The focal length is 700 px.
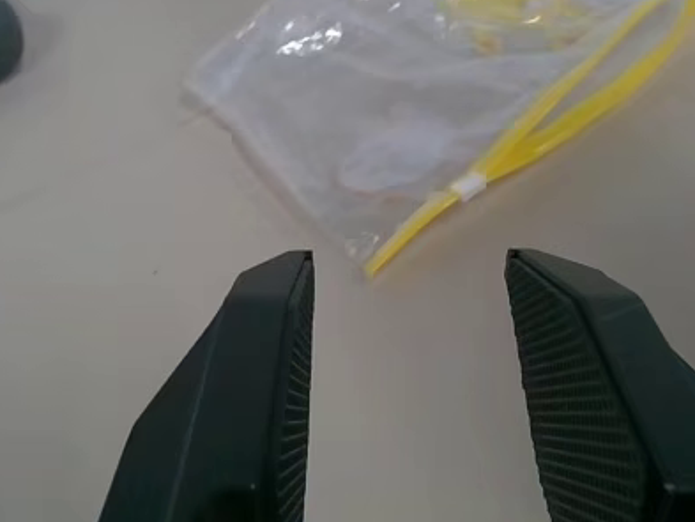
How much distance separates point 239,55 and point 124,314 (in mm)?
144

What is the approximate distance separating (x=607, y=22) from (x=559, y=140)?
0.08 meters

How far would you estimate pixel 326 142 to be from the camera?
0.961 feet

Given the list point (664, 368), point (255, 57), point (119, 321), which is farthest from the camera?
point (255, 57)

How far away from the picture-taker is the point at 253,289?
82 mm

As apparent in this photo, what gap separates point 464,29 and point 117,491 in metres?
0.30

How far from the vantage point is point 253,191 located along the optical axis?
0.28 metres

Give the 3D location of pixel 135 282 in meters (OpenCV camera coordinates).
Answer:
(-0.080, 0.008, 0.264)

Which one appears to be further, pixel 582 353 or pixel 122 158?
pixel 122 158

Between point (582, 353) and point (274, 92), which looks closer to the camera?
point (582, 353)

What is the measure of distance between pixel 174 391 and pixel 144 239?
218mm

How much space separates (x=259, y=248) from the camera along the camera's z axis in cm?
26.7

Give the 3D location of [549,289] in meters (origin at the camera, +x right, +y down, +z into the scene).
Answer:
(0.024, 0.003, 0.084)

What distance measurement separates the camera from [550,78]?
29.5 centimetres

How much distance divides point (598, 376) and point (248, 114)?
26.2 cm

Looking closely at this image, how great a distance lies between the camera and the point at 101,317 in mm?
257

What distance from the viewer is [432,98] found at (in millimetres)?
297

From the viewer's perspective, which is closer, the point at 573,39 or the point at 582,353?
the point at 582,353

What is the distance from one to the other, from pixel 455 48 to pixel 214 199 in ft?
0.43

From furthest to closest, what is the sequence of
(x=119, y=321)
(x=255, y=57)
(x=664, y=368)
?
(x=255, y=57)
(x=119, y=321)
(x=664, y=368)

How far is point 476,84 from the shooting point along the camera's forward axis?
0.980ft

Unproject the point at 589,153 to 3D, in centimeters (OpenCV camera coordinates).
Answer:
(9.7, -4.3, 27.7)

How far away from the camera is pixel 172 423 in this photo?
0.214ft
